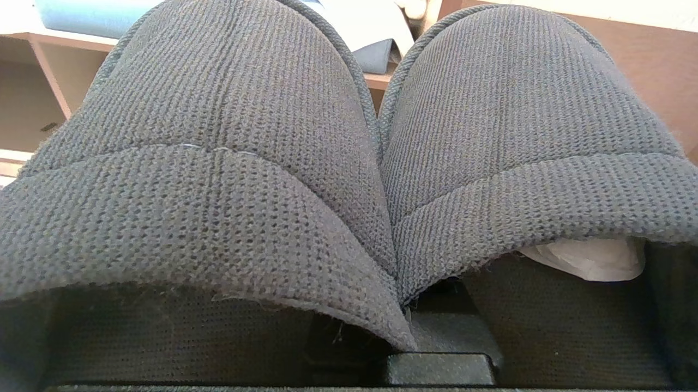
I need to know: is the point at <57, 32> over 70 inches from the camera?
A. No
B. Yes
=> A. No
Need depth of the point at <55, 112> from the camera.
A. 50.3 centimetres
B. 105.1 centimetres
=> B. 105.1 centimetres
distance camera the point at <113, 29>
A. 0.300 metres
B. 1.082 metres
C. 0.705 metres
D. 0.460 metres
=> C. 0.705 metres
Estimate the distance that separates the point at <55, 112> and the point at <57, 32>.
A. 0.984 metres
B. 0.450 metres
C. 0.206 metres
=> B. 0.450 metres
